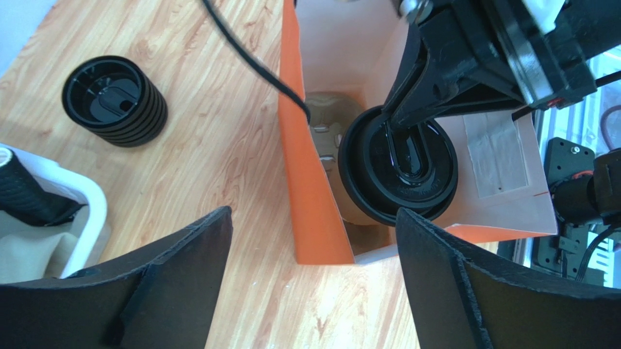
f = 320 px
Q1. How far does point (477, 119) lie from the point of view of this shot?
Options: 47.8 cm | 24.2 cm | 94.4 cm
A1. 24.2 cm

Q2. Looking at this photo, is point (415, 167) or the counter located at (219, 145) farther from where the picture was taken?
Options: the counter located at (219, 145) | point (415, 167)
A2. the counter located at (219, 145)

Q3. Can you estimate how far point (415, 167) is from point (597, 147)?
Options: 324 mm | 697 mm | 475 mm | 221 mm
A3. 475 mm

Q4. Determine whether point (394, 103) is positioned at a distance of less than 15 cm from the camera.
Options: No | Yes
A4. No

